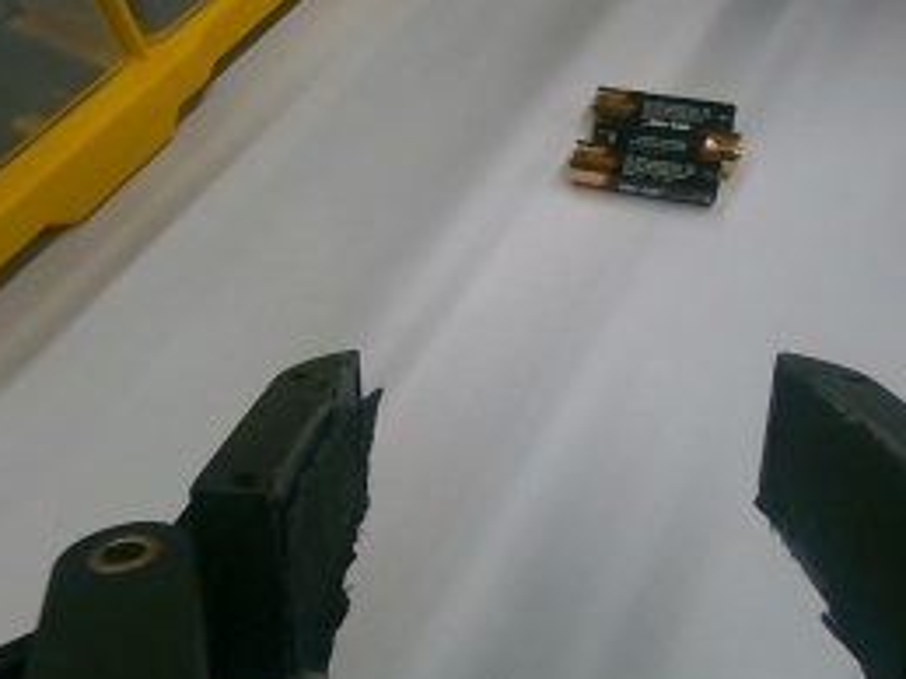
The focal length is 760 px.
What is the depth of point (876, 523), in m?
0.08
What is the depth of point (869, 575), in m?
0.08
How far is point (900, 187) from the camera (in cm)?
25.9
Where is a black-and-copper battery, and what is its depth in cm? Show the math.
Location: (683, 180)
Endpoints: (571, 161), (719, 186)
Apparent size = sqrt((719 - 571)**2 + (186 - 161)**2) = 150 px
Physical size ~ 5.0 cm
Depth = focal length * physical size / apparent size = 760 * 5.0 / 150 = 25.3 cm
